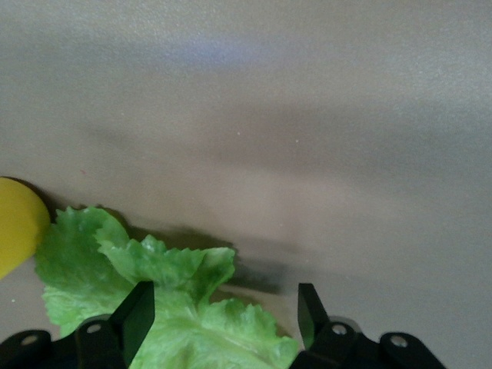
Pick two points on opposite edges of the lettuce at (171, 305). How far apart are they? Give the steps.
Real span ≈ 15.0 cm
Edges: (36, 264), (297, 344)
Span in the image = sqrt((297 - 36)^2 + (344 - 264)^2) = 273 px
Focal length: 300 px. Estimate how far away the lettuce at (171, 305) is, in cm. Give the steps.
Depth = focal length * real span / span in the image = 300 * 15.0 / 273 = 16.5 cm
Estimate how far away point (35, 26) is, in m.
0.131
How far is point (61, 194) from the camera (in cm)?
15.9
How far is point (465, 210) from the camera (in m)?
0.142
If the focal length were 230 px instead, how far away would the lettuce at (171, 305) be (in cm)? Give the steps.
Depth = focal length * real span / span in the image = 230 * 15.0 / 273 = 12.6 cm
